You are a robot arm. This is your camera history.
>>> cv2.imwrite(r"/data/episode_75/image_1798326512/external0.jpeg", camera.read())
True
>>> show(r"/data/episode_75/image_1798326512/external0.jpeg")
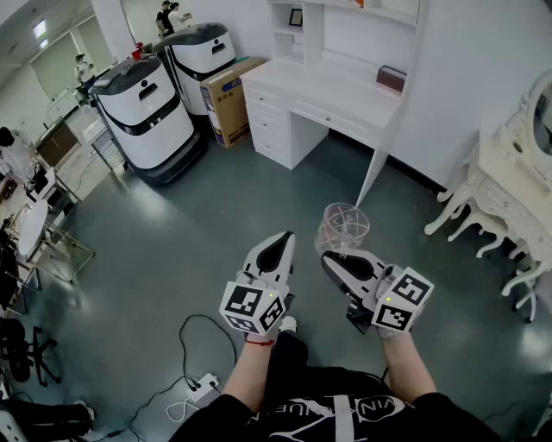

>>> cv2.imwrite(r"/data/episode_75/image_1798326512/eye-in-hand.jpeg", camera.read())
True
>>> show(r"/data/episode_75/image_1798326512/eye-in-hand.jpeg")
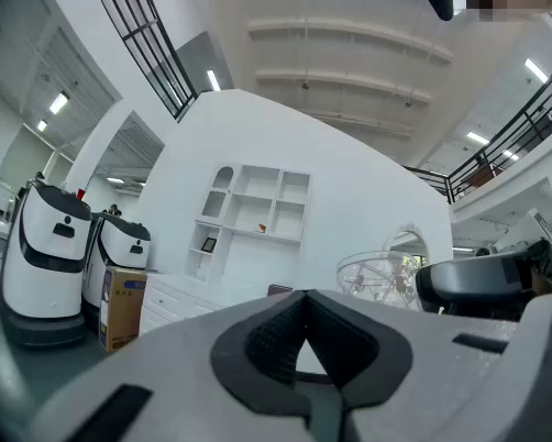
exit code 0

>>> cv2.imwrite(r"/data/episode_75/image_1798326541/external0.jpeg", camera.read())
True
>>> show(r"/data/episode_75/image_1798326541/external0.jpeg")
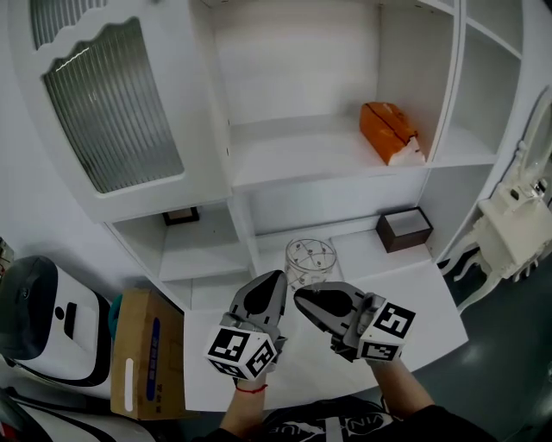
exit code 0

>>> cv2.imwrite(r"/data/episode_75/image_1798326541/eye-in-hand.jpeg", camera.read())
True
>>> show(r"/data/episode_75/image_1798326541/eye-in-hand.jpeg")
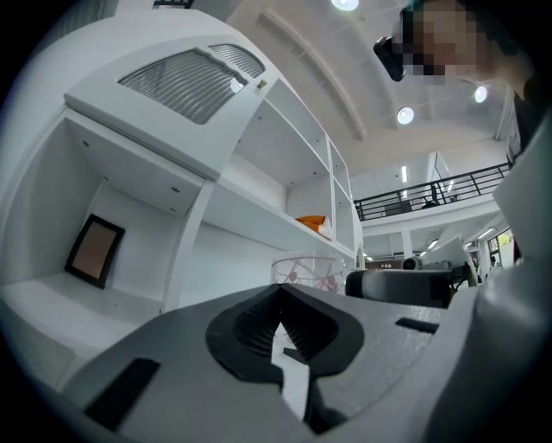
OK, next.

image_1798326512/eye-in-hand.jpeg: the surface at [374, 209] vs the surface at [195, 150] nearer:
the surface at [374, 209]
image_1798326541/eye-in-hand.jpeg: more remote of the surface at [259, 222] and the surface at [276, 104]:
the surface at [276, 104]
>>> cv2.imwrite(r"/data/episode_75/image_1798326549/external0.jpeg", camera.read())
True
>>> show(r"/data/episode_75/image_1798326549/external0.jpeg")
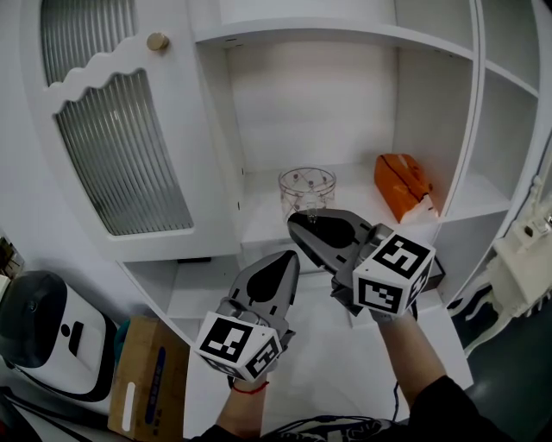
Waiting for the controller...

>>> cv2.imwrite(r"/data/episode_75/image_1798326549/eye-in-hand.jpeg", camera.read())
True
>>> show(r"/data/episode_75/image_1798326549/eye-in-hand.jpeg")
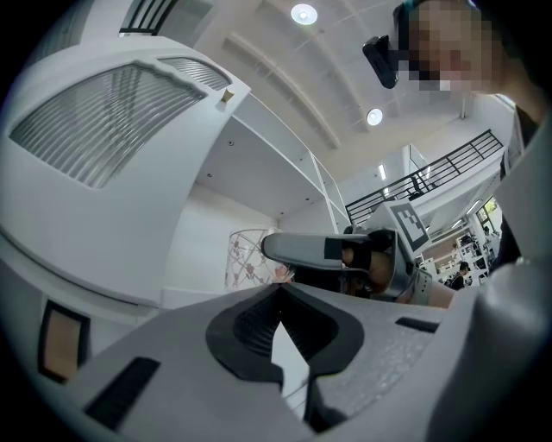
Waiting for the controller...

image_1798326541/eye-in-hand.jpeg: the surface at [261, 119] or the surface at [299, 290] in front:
the surface at [299, 290]
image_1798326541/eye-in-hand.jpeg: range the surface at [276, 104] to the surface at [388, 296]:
0.8 m
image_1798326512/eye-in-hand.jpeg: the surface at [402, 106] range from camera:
3.3 m
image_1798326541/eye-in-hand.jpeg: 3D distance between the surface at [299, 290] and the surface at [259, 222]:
0.2 m
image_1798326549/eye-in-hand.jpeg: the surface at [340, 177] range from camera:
4.5 m
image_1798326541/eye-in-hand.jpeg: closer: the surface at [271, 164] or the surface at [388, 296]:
the surface at [388, 296]
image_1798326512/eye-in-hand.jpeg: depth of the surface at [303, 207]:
1.5 m
